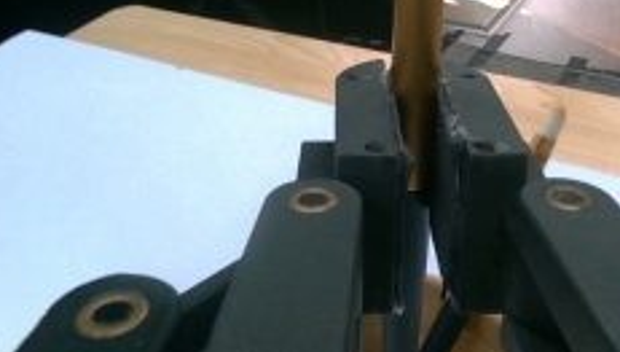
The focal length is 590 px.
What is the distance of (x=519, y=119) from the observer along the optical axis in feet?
1.200

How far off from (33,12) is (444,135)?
1.330 m

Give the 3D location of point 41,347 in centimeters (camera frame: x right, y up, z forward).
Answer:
(-2.4, -1.6, 5.7)

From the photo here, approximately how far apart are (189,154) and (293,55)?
0.491 feet

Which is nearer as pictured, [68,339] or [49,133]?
[68,339]

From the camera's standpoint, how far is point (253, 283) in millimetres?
61

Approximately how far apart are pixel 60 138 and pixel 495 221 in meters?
0.378

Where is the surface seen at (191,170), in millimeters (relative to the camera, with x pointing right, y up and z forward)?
(-69, 4, 356)

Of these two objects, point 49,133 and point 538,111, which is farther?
point 49,133

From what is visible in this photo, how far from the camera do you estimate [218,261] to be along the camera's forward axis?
0.298m

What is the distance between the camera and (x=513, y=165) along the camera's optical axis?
0.079 metres

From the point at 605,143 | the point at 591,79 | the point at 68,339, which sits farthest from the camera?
the point at 591,79

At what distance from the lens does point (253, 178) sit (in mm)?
341

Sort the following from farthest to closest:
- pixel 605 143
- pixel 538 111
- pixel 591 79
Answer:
pixel 591 79 → pixel 538 111 → pixel 605 143

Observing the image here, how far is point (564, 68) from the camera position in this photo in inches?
59.26

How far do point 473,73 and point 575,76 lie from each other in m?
1.551

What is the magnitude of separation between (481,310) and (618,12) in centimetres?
189.8

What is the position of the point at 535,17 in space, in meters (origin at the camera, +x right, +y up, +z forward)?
(0.704, 0.494, 1.725)

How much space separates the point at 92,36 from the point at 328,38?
3.222 feet

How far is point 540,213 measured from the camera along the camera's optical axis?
7.0 centimetres

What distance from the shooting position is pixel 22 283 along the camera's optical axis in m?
0.313

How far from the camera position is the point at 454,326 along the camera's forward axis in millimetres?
158

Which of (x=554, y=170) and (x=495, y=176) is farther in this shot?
(x=554, y=170)
